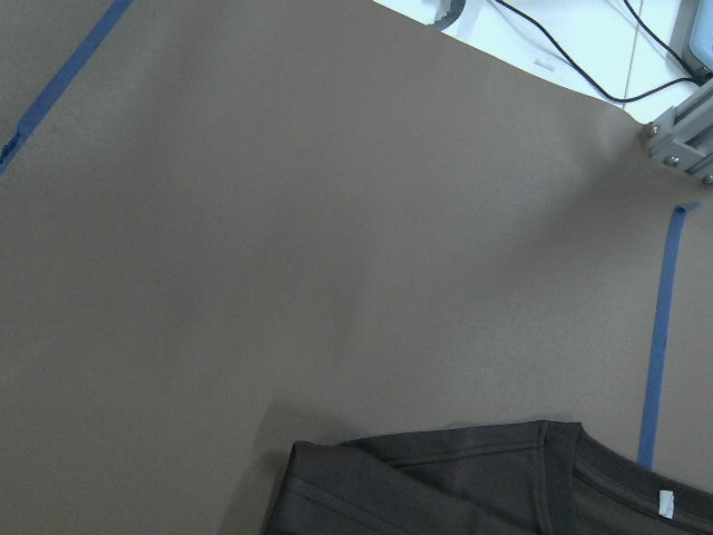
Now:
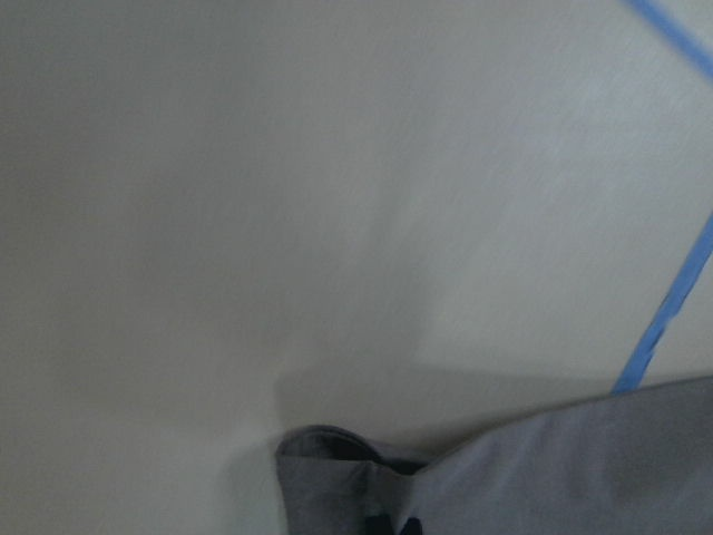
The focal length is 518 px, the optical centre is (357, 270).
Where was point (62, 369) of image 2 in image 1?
out of view
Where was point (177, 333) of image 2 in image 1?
out of view
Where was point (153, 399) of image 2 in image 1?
out of view
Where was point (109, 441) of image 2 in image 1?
out of view
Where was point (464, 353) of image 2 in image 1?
out of view
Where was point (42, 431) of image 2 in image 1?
out of view
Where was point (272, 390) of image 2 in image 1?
out of view
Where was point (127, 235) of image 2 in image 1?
out of view
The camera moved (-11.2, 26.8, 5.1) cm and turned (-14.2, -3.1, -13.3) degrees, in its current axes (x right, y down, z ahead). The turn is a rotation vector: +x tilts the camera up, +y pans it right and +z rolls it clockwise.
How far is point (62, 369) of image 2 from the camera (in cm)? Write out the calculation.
In image 1: out of view, so can't triangulate
Estimated depth: about 17.5 cm
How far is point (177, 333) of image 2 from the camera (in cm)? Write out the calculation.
In image 1: out of view, so can't triangulate
Estimated depth: about 18.3 cm
